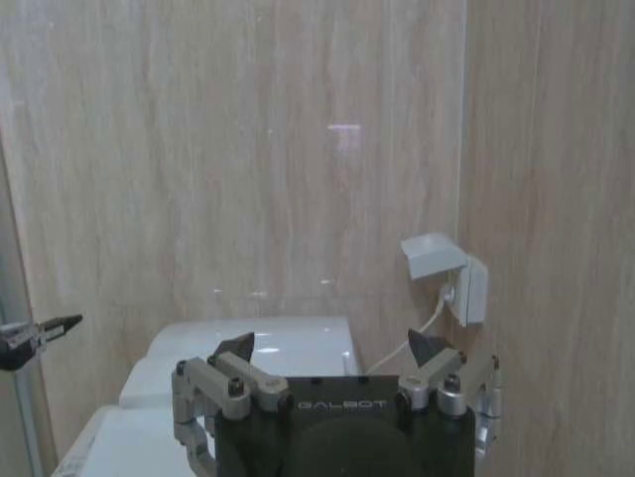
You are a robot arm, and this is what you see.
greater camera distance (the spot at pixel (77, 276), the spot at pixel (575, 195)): The spot at pixel (77, 276)
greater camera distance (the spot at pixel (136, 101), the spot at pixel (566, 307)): The spot at pixel (136, 101)
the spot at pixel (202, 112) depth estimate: 72.7cm
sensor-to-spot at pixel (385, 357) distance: 81.1cm
